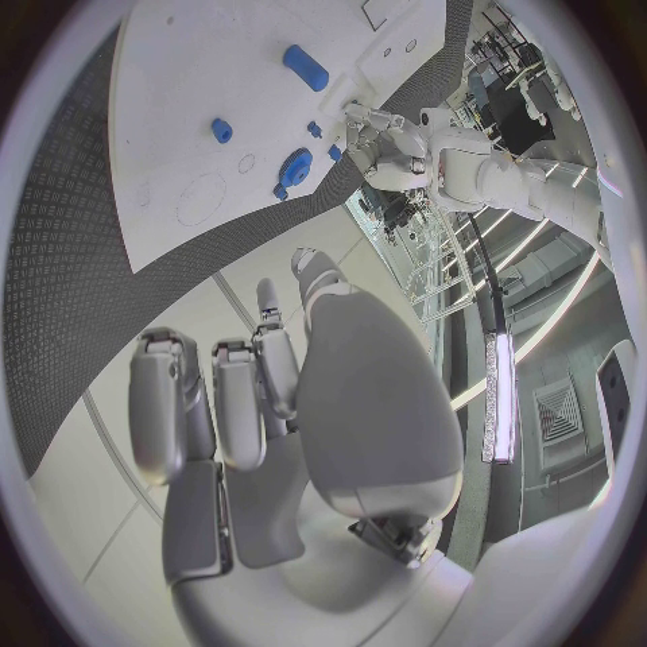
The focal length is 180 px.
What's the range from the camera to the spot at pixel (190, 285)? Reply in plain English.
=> Its depth is about 0.29m.
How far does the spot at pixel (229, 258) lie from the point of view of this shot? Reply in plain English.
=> About 0.35m.
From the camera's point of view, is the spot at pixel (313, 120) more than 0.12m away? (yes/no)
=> Yes.
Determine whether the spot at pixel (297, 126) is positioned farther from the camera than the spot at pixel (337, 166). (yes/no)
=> No.
